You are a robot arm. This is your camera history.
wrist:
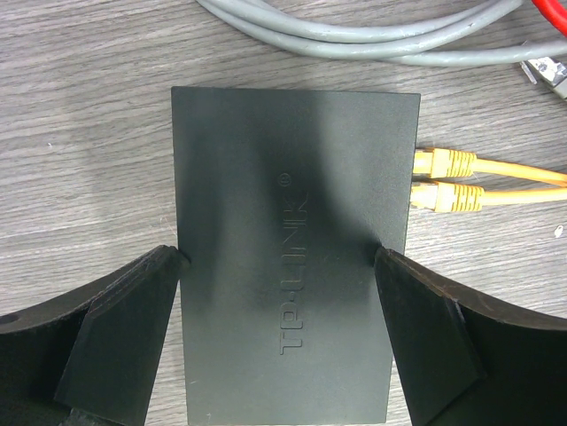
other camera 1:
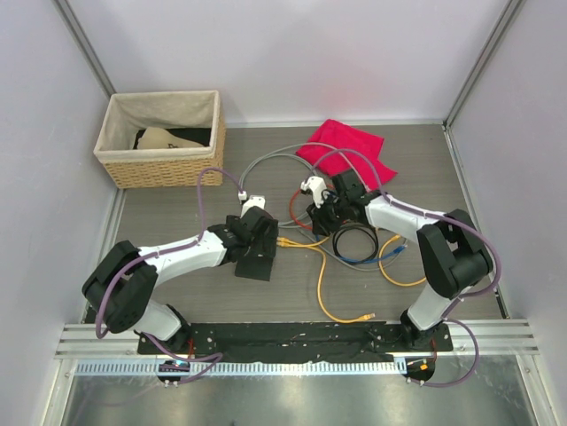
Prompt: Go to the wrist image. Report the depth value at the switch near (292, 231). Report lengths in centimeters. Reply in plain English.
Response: In camera coordinates, the switch near (292, 231) has a depth of 14.8 cm.

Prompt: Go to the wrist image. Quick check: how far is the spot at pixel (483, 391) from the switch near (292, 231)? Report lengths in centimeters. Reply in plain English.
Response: The switch near (292, 231) lies at a distance from the spot at pixel (483, 391) of about 9.0 cm.

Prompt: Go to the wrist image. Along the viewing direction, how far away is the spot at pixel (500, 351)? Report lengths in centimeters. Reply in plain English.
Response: The picture puts the spot at pixel (500, 351) at a depth of 6.6 cm.

